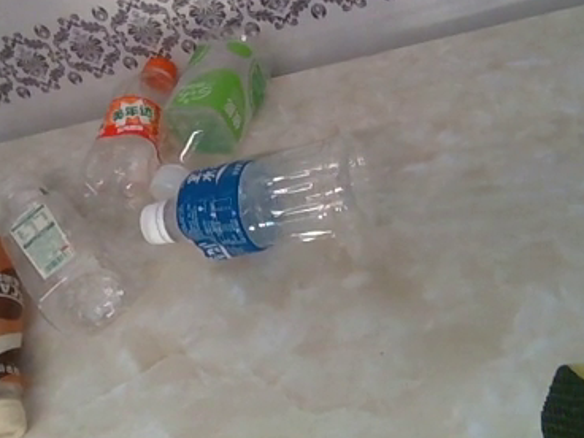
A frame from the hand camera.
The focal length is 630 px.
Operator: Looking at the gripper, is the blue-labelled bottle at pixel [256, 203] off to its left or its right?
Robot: Looks like right.
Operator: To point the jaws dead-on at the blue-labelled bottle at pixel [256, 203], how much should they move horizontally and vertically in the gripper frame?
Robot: It's 0.4in right and 4.8in down.
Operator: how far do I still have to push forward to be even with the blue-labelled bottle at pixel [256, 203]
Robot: That'd be 10.6in.
